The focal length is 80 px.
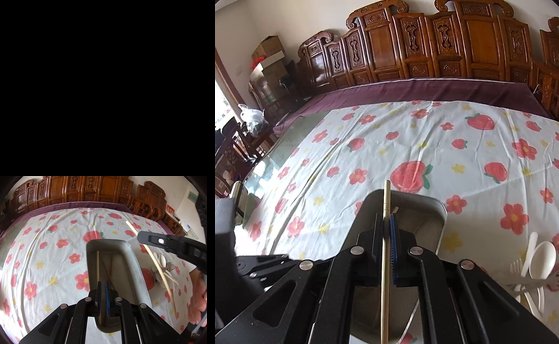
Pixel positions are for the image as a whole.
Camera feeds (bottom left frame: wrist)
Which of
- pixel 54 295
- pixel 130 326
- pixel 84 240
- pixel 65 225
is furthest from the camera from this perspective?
pixel 65 225

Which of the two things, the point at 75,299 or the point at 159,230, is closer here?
the point at 75,299

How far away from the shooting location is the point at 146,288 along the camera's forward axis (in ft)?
0.50

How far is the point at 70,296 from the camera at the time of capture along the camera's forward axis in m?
0.17

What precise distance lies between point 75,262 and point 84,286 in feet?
0.25

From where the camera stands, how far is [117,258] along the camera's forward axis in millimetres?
245

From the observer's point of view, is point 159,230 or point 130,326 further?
point 159,230

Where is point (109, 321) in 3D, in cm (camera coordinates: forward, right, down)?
(15.1, 1.5, 13.5)

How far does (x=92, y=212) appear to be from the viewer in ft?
1.27

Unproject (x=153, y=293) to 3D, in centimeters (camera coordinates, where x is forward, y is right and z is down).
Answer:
(20.5, 16.2, 9.4)

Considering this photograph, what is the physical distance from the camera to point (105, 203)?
803 millimetres

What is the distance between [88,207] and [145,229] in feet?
2.08

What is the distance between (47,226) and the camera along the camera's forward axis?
0.28 meters

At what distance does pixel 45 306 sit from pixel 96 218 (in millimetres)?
412

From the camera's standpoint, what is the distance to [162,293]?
210mm

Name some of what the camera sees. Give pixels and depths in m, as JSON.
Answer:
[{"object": "metal tray", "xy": [134, 258], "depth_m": 0.192}]

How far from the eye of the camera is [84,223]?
315 mm

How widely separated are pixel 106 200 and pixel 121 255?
1.04 metres
